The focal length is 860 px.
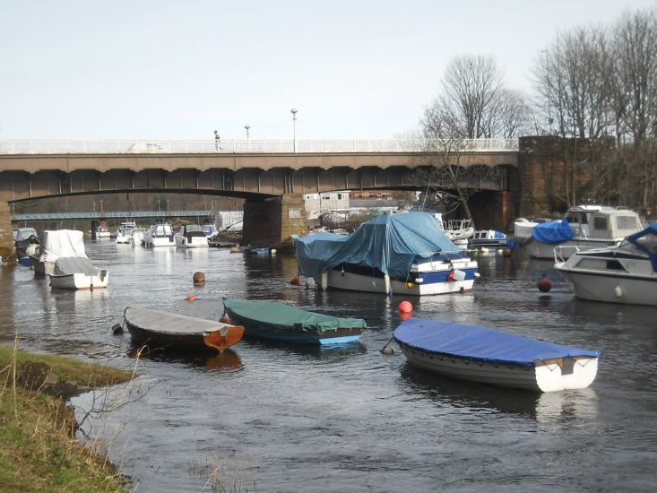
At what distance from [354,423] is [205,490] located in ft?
17.6

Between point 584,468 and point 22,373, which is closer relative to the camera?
point 584,468

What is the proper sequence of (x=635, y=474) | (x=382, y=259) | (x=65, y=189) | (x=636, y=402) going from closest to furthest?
(x=635, y=474), (x=636, y=402), (x=382, y=259), (x=65, y=189)

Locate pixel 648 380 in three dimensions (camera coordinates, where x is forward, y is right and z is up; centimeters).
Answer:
(2236, 843, -353)

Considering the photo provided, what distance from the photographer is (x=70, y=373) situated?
74.0 ft

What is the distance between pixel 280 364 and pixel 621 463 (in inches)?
481

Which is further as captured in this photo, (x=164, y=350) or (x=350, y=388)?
(x=164, y=350)

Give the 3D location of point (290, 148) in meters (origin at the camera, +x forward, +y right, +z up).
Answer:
(79.22, -3.48, 9.08)

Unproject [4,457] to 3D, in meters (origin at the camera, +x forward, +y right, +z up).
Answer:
(11.88, -4.45, -2.91)

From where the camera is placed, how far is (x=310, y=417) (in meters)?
19.7

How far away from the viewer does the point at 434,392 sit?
2190 centimetres

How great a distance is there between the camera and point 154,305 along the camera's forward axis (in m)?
41.5

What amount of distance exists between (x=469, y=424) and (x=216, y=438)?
5510mm

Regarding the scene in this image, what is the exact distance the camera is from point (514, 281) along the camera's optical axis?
48181 millimetres

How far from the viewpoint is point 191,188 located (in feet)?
259

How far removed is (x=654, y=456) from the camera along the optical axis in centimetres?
1615

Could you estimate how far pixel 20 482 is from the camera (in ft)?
36.7

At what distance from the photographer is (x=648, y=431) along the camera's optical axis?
17.8 m

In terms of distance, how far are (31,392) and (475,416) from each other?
968cm

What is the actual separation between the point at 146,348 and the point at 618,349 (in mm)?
15162

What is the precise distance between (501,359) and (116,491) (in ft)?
36.7

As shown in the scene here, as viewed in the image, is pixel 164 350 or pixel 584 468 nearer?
pixel 584 468

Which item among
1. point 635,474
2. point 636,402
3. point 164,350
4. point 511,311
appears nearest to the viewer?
point 635,474
